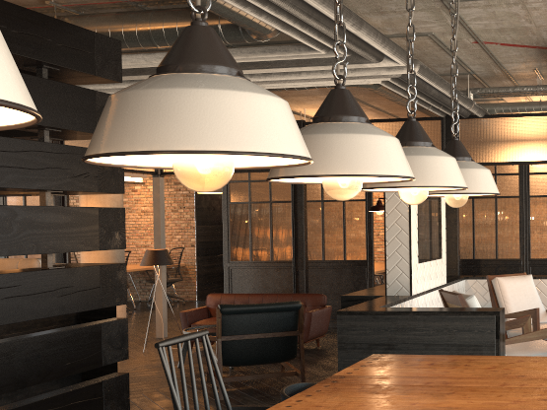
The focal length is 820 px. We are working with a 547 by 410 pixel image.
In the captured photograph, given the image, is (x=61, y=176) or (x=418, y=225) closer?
(x=61, y=176)

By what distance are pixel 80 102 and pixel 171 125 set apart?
4.66 meters

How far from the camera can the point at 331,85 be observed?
303 inches

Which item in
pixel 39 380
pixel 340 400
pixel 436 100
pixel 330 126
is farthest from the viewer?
pixel 436 100

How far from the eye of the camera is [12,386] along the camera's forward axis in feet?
16.9

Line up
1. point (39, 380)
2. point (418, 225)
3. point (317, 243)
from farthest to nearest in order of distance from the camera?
point (317, 243) → point (418, 225) → point (39, 380)

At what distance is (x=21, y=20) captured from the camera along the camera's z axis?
5347 millimetres

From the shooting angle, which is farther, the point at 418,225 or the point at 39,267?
the point at 418,225

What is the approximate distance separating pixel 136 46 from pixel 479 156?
15.4ft

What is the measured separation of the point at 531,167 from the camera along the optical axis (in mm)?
10391

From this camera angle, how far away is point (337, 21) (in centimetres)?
207

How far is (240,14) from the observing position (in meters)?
5.43

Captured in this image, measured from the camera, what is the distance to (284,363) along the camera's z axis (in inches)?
312

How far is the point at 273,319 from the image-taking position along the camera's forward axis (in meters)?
7.25

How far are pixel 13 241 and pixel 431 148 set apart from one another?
129 inches

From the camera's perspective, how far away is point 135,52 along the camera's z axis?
8339 mm

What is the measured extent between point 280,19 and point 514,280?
3.98 m

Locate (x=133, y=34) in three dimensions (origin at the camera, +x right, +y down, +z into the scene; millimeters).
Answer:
(-947, -1218, 6382)

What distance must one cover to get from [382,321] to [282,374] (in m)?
1.89

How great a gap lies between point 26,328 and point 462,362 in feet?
9.20

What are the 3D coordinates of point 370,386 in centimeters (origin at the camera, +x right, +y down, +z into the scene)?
(39, 73, 329)

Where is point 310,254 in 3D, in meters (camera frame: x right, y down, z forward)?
(0.54, 0.69, 11.67)

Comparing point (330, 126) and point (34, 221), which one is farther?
point (34, 221)
